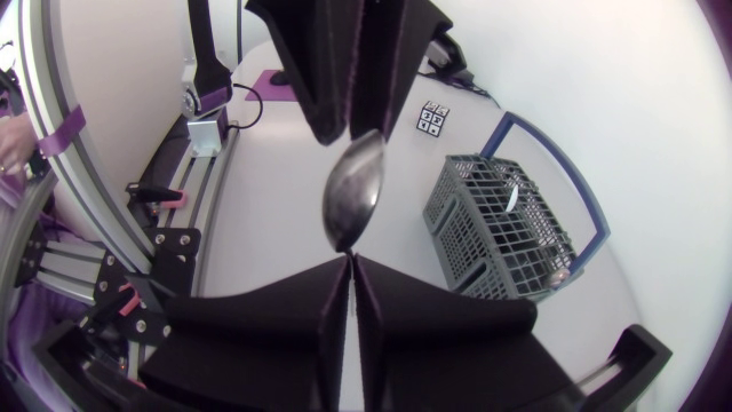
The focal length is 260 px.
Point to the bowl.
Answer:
(351, 196)

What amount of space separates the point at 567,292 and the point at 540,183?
320 millimetres

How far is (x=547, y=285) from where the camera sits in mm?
205

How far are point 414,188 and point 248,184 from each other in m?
0.294

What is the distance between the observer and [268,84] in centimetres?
70.5

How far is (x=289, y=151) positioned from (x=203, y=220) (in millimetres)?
234

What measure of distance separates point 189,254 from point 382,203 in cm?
30.3

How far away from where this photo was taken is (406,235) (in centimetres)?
38.9

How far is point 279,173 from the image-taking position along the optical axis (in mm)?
447

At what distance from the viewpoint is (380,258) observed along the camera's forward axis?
0.354 metres

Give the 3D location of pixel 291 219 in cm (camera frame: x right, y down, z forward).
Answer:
(-9.6, 3.9, 38.0)

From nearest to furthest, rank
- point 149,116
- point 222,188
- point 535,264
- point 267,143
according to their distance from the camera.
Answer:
point 535,264 < point 222,188 < point 267,143 < point 149,116

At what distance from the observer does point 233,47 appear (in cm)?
223.9

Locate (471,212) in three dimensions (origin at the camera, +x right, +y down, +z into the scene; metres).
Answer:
(0.137, 0.023, 0.284)

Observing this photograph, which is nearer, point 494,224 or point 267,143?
point 494,224

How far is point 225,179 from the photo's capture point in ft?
1.354

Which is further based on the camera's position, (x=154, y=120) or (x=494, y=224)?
(x=154, y=120)

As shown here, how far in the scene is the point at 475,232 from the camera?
0.922 ft

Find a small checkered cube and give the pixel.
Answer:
(432,118)
